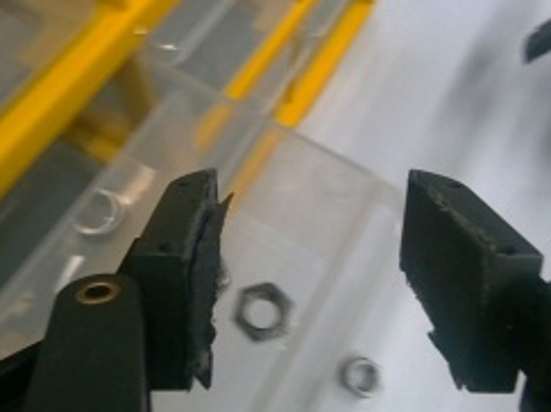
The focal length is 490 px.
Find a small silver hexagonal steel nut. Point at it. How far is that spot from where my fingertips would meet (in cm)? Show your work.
Where the fingertips would meet: at (314, 206), depth ≈ 11.2 cm
Small silver hexagonal steel nut: at (261, 293), depth ≈ 31.9 cm
Ahead = object depth − fingertip depth = 31.9 − 11.2 = 20.7 cm
Right of the fingertips ≈ -1.4 cm
Down from the fingertips ≈ 6.8 cm
Straight-line distance = √(ahead² + right² + down²) = √(20.7² + (-1.4)² + 6.8²) = 21.8 cm
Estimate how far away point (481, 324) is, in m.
0.075
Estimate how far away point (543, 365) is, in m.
0.069
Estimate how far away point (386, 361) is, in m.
0.302
